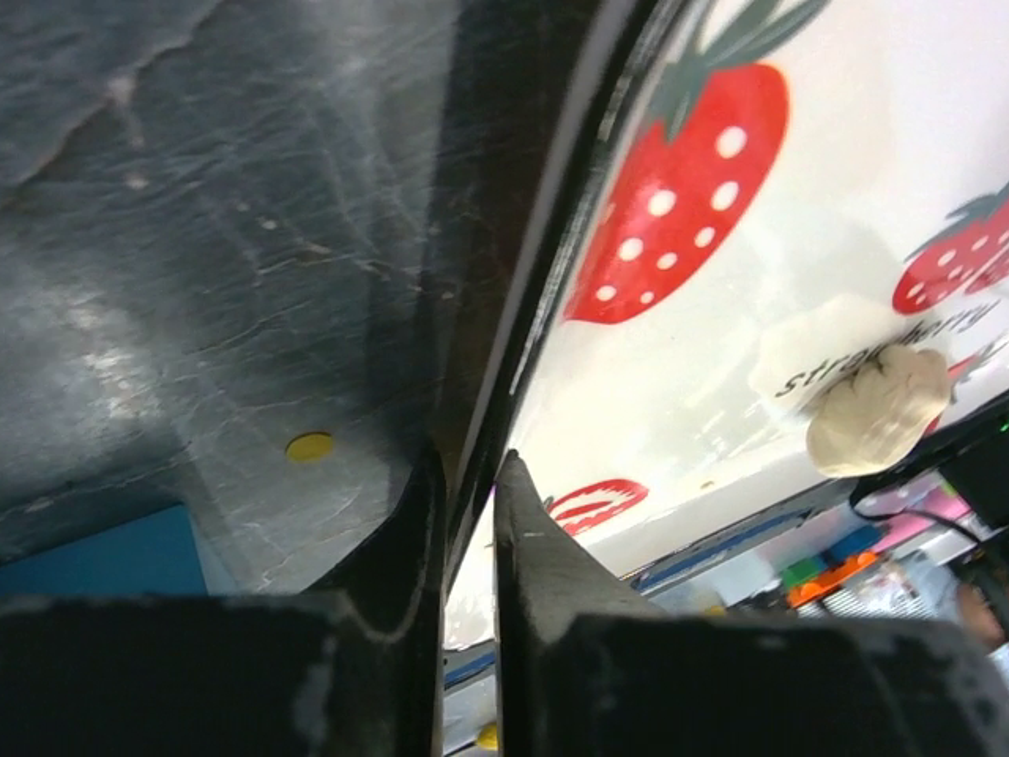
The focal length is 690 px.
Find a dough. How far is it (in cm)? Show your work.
Pixel: (882, 406)
Edges: (812, 461), (946, 365)
Span in the image = √((946 − 812)² + (461 − 365)²) = 165 px
True span ≈ 5.4 cm
Depth = focal length × true span ÷ span in the image = 690 × 5.4 ÷ 165 = 22.6 cm
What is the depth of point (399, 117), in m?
0.075
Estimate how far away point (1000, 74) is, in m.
0.121
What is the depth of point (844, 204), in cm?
13.3
